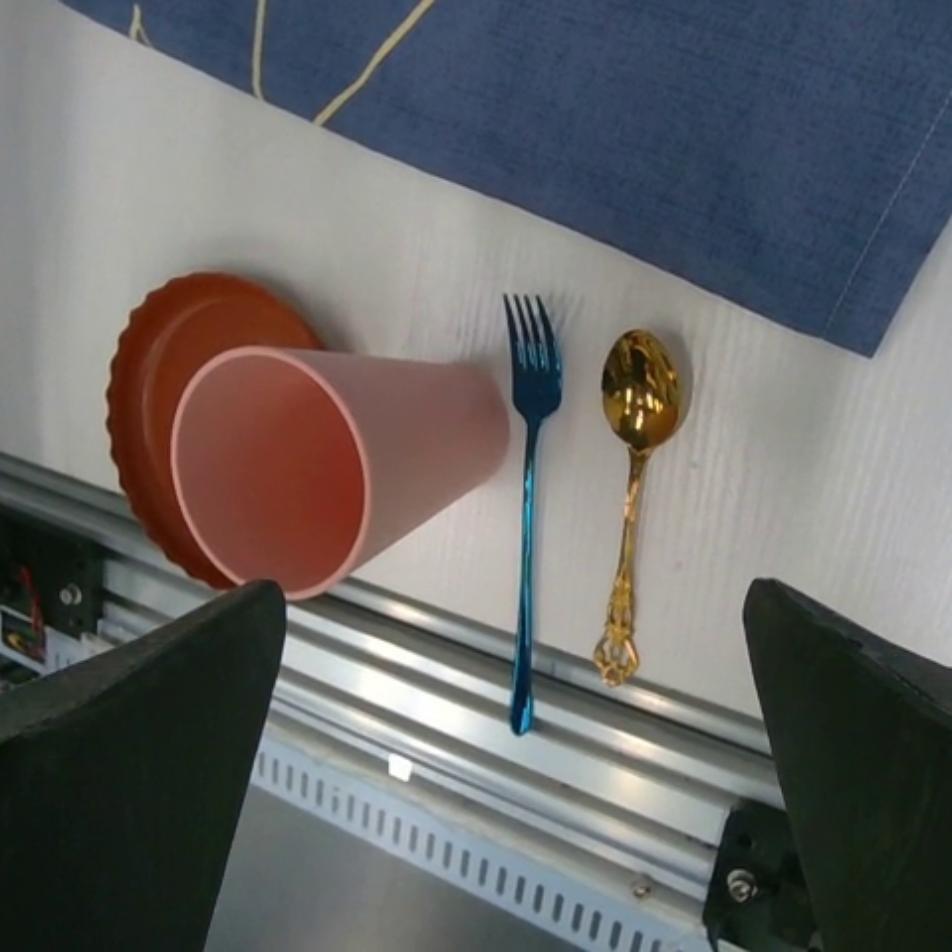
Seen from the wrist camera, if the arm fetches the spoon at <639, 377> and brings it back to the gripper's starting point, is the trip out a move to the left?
no
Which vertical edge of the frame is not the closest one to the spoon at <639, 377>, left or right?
left
